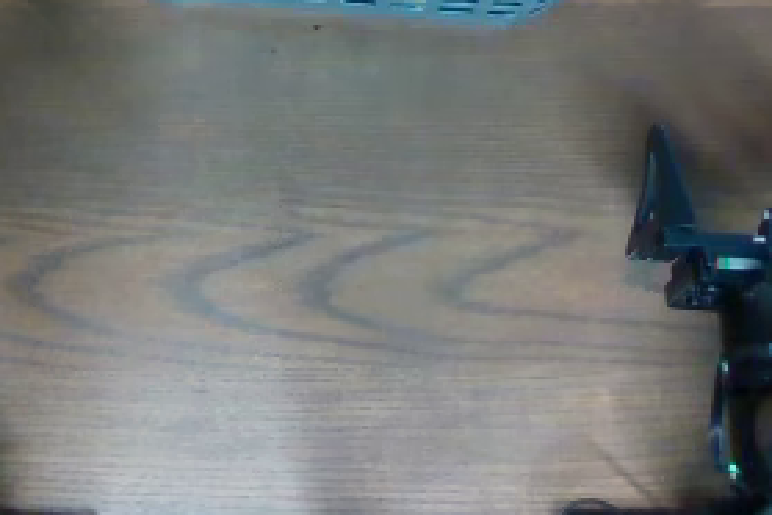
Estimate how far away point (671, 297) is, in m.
0.739
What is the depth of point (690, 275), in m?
0.706
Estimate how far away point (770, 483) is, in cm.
65.2
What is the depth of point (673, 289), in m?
0.735
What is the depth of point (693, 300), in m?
0.736
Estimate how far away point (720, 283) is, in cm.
70.3
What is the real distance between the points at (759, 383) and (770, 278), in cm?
5.7
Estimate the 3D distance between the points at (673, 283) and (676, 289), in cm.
0.9
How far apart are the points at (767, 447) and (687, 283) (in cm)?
10.2
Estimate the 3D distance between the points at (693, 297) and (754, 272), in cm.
4.6
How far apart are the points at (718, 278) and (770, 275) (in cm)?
2.9
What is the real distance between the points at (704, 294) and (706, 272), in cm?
3.6
